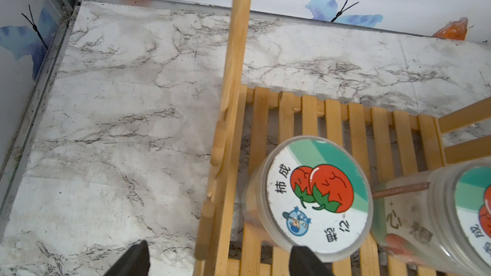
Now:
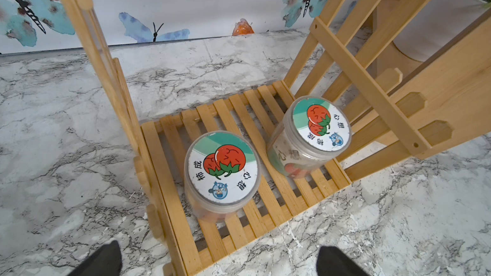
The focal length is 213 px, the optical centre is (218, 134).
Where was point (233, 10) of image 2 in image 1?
[463, 3]
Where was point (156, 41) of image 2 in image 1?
[336, 22]
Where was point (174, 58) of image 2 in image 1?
[360, 50]
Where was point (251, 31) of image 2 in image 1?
[463, 36]
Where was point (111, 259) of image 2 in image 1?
on the gripper
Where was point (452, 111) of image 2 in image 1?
out of view
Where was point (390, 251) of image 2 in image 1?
out of view
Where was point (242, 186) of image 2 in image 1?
moved
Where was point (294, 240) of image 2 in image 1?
out of view
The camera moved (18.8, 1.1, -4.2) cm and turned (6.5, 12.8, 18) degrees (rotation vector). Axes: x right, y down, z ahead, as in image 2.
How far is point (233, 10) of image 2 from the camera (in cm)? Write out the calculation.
Match in image 1: (463, 3)
Lens distortion: small, but non-square pixels can throw off triangulation
Estimated depth ≈ 45.5 cm
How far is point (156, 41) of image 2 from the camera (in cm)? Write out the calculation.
Match in image 1: (336, 22)
Lens distortion: small, but non-square pixels can throw off triangulation
Estimated depth ≈ 45.3 cm
